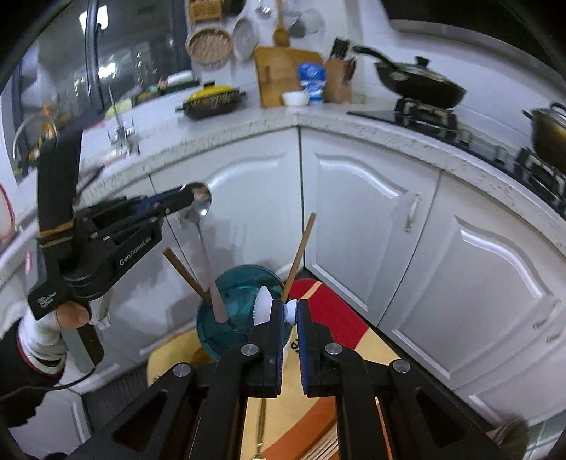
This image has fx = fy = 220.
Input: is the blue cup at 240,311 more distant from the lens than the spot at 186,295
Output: No
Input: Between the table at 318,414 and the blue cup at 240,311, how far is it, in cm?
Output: About 19.1 cm
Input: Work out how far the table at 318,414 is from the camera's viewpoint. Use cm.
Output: About 24.7 cm
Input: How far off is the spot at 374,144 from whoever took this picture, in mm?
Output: About 442 mm
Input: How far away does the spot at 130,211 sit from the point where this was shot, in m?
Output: About 0.170 m
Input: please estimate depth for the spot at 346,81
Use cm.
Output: About 70.4 cm
